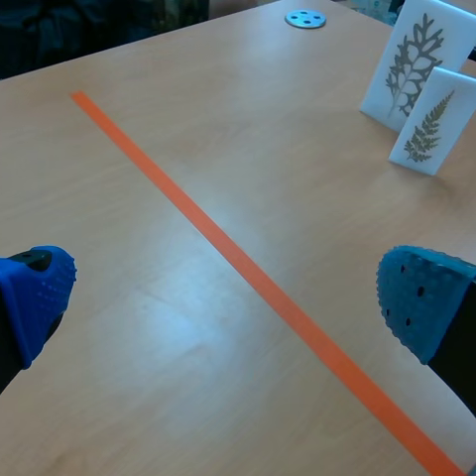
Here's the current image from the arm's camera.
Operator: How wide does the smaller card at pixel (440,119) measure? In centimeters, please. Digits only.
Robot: 5.7
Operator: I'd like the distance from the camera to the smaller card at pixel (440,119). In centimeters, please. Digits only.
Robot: 41.8
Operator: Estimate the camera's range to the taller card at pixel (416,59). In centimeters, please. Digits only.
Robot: 44.9
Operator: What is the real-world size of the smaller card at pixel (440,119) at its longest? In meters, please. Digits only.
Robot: 0.113
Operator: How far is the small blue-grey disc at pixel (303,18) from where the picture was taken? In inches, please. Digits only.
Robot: 28.7
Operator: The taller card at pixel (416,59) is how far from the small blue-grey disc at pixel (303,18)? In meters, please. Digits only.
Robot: 0.355
